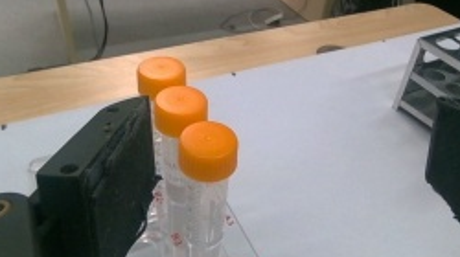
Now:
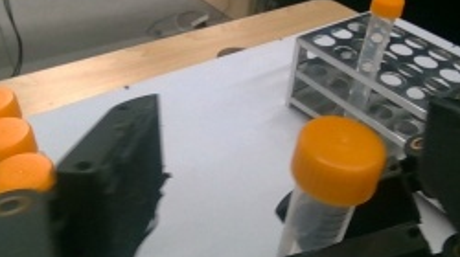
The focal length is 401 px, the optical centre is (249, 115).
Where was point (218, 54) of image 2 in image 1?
[317, 50]
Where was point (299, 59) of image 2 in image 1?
[416, 61]
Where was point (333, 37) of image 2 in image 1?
[457, 41]
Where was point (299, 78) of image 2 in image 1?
[413, 80]
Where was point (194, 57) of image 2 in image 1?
[293, 51]
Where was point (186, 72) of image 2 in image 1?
[290, 65]
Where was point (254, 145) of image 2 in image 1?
[362, 145]
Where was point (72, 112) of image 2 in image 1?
hidden
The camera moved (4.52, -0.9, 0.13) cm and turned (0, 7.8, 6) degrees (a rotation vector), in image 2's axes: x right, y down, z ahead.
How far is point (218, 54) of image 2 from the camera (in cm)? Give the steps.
Match in image 1: (317, 50)
Lens distortion: small
Corrected for the turn = (317, 50) rotated by (0, -7.8, -6) degrees = (255, 47)
Parallax in x = 255 - 218 = 37 px
Pixels from centre = 255 - 249 = 6 px
Depth = (focal length · move right - pixels from centre · move ahead) / parallax = (401 · 4.52 - 6 · 0.13) / 37 = (1812.52 - 0.78) / 37 = 1811.74 / 37 = 49.0 cm
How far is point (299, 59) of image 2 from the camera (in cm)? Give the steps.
Match in image 1: (416, 61)
Lens distortion: small
Corrected for the turn = (416, 61) rotated by (0, -7.8, -6) degrees = (349, 50)
Parallax in x = 349 - 299 = 50 px
Pixels from centre = 349 - 249 = 100 px
Depth = (focal length · move right - pixels from centre · move ahead) / parallax = (401 · 4.52 - 100 · 0.13) / 50 = (1812.52 - 13) / 50 = 1799.52 / 50 = 36.0 cm
